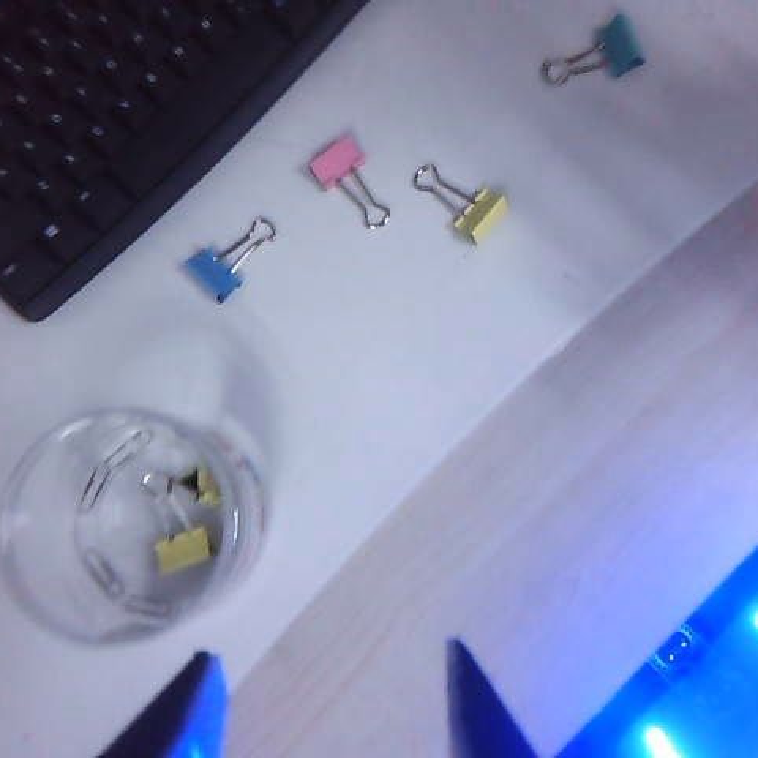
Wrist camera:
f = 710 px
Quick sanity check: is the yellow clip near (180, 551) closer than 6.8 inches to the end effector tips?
No.
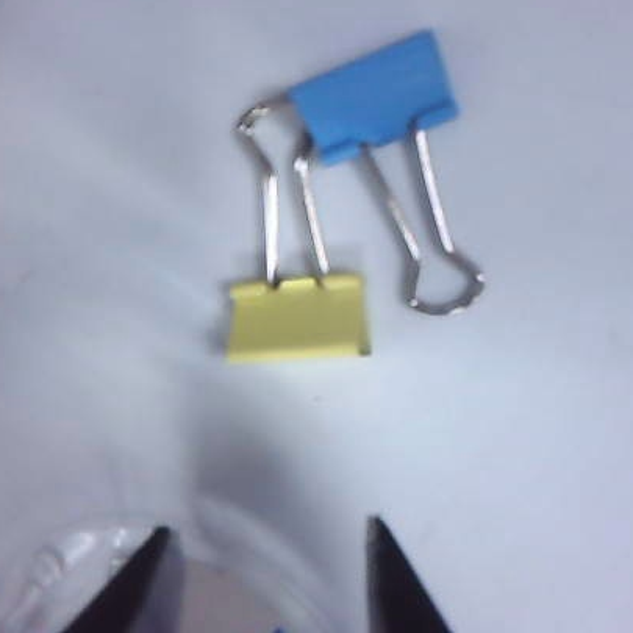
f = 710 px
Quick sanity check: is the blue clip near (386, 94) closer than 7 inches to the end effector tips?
Yes.
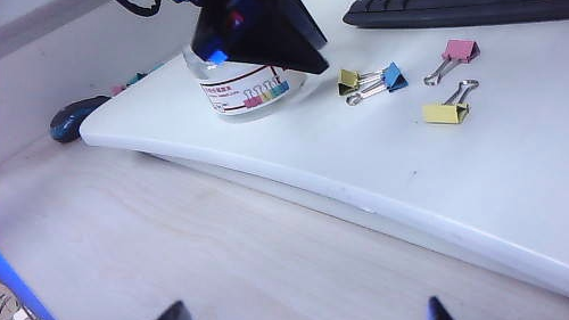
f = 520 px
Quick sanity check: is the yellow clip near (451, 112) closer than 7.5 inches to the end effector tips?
No.
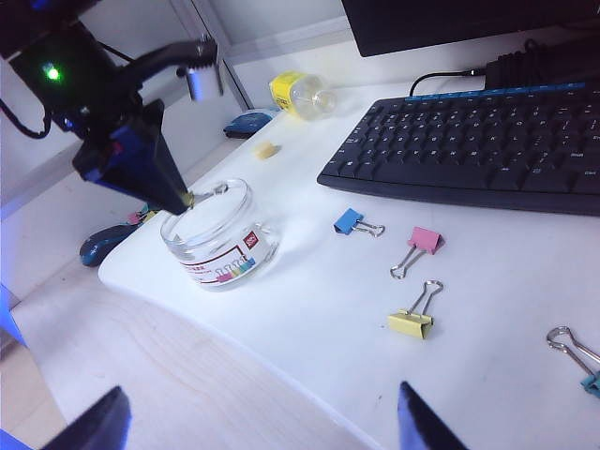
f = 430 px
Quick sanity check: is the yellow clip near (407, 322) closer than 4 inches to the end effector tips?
No.
